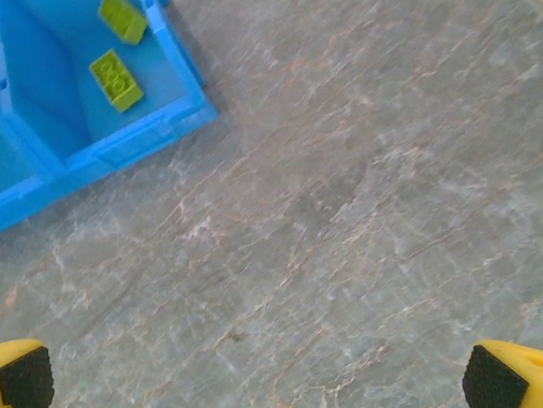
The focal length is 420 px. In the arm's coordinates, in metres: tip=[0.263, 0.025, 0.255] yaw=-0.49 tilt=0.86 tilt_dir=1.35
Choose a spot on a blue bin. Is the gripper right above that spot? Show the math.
Blue bin: at (20, 129)
Where the gripper would land: (352, 361)
Gap right in the image ≈ -0.244 m
Gap up in the image ≈ 0.178 m
Image right, in the arm's axes = (cos(yaw), sin(yaw)) = (cos(-0.49), sin(-0.49)) = (0.882, -0.471)
Image up, in the arm's axes = (-sin(yaw), cos(yaw)) = (0.471, 0.882)
Move = gap right × image right + gap up × image up = -0.244 × (0.882, -0.471) + 0.178 × (0.471, 0.882) = (-0.131, 0.272) m
Goal = tip + move = (0.263, 0.025) + (-0.131, 0.272) = (0.132, 0.297) m
Length of the move = √((-0.131)² + 0.272²) = 0.302 m
Lined up (within 0.02 m)? 0.302 ≥ 0.02, so no
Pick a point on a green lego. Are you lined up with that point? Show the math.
Green lego: at (118, 84)
Where the gripper would land: (352, 361)
Gap right in the image ≈ -0.214 m
Gap up in the image ≈ 0.268 m
Image right, in the arm's axes = (cos(yaw), sin(yaw)) = (cos(-0.49), sin(-0.49)) = (0.882, -0.471)
Image up, in the arm's axes = (-sin(yaw), cos(yaw)) = (0.471, 0.882)
Move = gap right × image right + gap up × image up = -0.214 × (0.882, -0.471) + 0.268 × (0.471, 0.882) = (-0.063, 0.337) m
Goal = tip + move = (0.263, 0.025) + (-0.063, 0.337) = (0.200, 0.362) m
Length of the move = √((-0.063)² + 0.337²) = 0.343 m
Lined up (within 0.02 m)? 0.343 ≥ 0.02, so no
